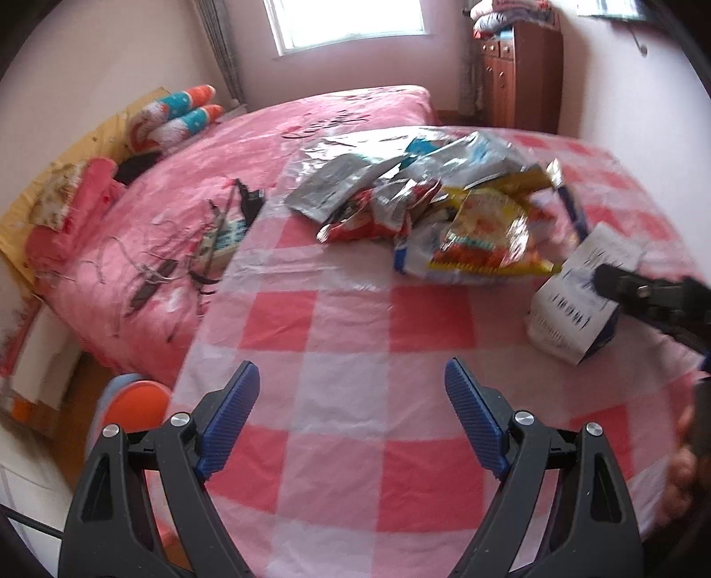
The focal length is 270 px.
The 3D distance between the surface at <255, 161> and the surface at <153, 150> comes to 135 cm.
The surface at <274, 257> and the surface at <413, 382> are 17 cm apart.
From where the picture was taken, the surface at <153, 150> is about 133 cm away.
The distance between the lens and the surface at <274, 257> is 26 cm.
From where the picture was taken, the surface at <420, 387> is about 15 cm away.
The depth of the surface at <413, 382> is 16 cm.
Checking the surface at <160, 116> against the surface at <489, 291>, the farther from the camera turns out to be the surface at <160, 116>.
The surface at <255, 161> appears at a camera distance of 74 cm.
